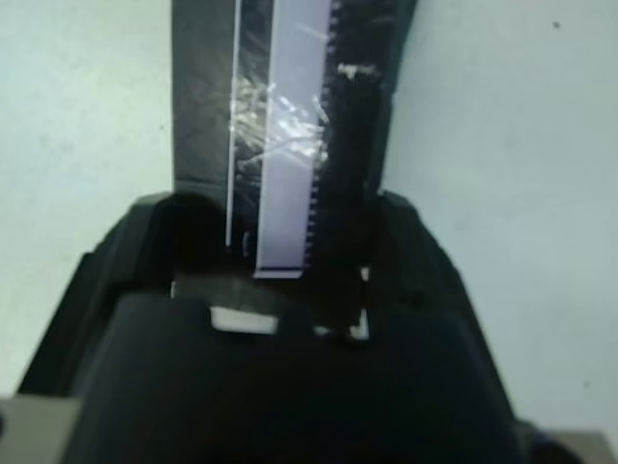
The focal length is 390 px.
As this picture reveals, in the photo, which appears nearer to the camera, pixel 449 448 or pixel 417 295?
pixel 449 448

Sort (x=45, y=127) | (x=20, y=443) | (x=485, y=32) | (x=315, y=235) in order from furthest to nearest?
(x=485, y=32) > (x=45, y=127) > (x=315, y=235) > (x=20, y=443)

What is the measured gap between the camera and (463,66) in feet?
0.54

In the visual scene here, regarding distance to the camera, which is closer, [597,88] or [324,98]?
[324,98]

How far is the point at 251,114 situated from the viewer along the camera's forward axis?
9.4cm

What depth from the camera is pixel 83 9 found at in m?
0.14

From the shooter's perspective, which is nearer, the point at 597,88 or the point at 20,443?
the point at 20,443

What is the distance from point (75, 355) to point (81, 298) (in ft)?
0.04

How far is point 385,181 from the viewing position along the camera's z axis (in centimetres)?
16.0

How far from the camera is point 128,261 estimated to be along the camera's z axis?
76 mm

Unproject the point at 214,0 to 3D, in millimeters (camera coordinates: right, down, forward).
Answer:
(-22, -54, 88)

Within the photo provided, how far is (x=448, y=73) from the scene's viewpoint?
165mm

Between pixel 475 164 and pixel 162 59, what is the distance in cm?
13.1

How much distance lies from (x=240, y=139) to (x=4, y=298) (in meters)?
0.11

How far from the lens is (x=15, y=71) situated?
0.14 meters

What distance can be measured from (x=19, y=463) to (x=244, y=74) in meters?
0.08

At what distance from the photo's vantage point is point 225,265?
4.11 inches

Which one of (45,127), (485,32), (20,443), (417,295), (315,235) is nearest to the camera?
(20,443)

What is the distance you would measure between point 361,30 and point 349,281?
2.42 inches

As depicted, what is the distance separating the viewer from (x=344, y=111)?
9.5cm

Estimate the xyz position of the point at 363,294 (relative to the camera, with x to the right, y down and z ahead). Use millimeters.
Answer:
(15, 17, 108)

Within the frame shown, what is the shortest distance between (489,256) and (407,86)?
2.99 inches

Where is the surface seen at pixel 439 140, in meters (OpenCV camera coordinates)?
(0.052, -0.037, 0.163)
